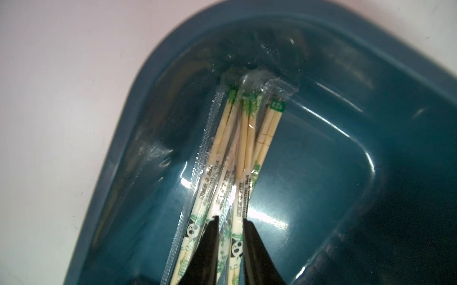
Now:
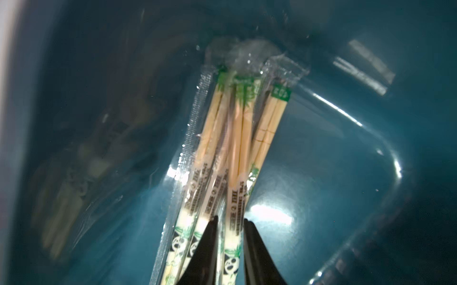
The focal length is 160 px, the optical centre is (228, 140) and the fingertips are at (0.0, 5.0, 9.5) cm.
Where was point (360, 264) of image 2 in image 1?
[345, 247]
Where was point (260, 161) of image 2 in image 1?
[262, 159]
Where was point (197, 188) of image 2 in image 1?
[210, 181]
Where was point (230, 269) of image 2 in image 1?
[236, 252]
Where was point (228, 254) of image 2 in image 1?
[234, 238]
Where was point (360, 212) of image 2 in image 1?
[344, 203]
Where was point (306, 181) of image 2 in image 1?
[299, 177]
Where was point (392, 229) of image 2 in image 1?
[370, 216]
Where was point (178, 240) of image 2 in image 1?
[193, 227]
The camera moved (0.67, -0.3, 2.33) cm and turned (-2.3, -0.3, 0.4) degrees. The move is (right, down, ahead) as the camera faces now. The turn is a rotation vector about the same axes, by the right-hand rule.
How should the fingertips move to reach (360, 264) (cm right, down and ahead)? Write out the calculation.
Match in image 1: (345, 247)
Lens distortion: small
With the camera's turn undone = (345, 247) rotated by (2.3, 0.3, -0.4) degrees = (344, 238)
Disparity in y = 238 - 264 = -26 px
Pixels from centre = 238 - 140 = 98 px
Depth = (focal length · move down - pixels from centre · move ahead) / disparity = (160 · (-0.3) - 98 · 2.33) / (-26) = (-48 - 228.34) / (-26) = -276.34 / (-26) = 10.6 cm
Right of the camera ≈ 8.8 cm
Down from the camera ≈ 7.8 cm
From the fingertips = (right, down, depth) - fingertips = (8.8, 7.8, 10.6) - (0.0, 5.0, 9.5) = (8.8, 2.8, 1.1) cm
Between the fingers? no
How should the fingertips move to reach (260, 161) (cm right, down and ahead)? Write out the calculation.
Match in image 1: (262, 159)
Lens distortion: small
With the camera's turn undone = (262, 159) rotated by (2.3, 0.3, -0.4) degrees = (263, 152)
Disparity in y = 152 - 161 = -9 px, too small to triangulate
Depth ≈ 8.8 cm
Right of the camera = (x - centre x) · depth / focal length = (260 - 228) · 8.8 / 160 = 1.8 cm
Down from the camera = (y - centre y) · depth / focal length = (161 - 140) · 8.8 / 160 = 1.2 cm
From the fingertips = (right, down, depth) - fingertips = (1.8, 1.2, 8.8) - (0.0, 5.0, 9.5) = (1.8, -3.8, -0.7) cm
Between the fingers? no
